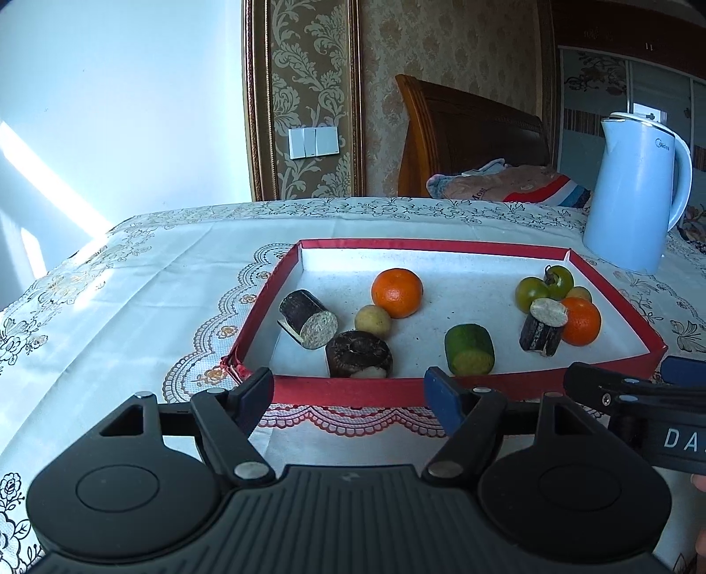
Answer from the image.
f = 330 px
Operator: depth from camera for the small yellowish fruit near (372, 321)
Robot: The small yellowish fruit near (372, 321) sits about 234 millimeters away.
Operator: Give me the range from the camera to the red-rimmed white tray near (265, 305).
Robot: It's roughly 249 millimeters from the lens.
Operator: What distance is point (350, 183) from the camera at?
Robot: About 1056 millimeters from the camera.
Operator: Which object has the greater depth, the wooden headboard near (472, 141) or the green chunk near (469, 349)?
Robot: I think the wooden headboard.
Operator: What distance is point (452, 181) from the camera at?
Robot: That's 1123 millimeters.
